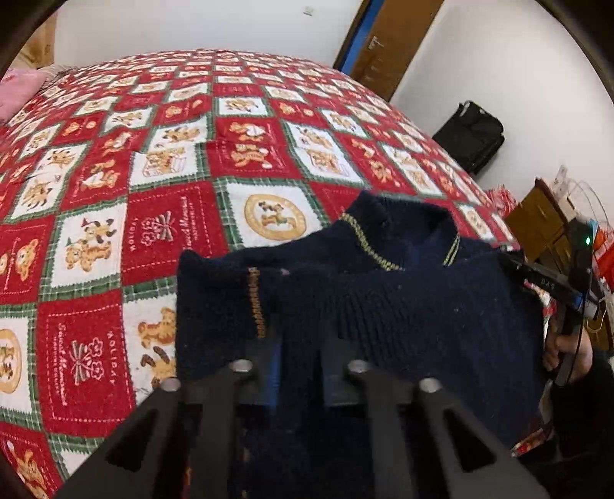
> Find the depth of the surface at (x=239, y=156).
Roughly 0.228 m from the viewpoint.
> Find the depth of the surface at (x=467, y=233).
Roughly 0.304 m from the viewpoint.
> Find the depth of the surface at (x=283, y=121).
Roughly 0.304 m from the viewpoint.
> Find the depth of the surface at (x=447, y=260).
Roughly 0.220 m from the viewpoint.
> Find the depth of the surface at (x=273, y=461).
Roughly 0.080 m from the viewpoint.
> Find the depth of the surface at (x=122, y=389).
Roughly 0.091 m from the viewpoint.
